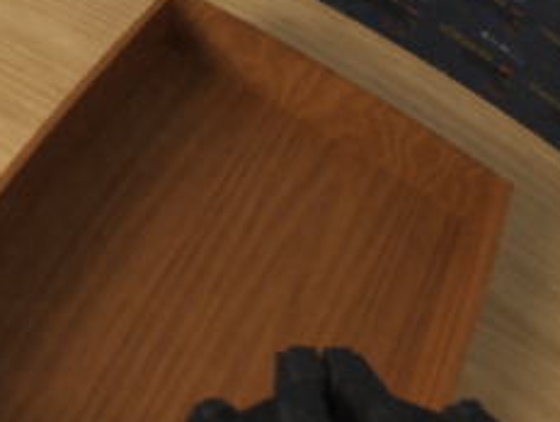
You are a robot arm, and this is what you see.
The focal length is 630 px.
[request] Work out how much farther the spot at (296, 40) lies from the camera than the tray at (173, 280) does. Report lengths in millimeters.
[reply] 114mm
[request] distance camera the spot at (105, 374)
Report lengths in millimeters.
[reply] 287mm
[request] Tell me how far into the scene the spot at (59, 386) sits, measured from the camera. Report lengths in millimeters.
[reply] 277mm
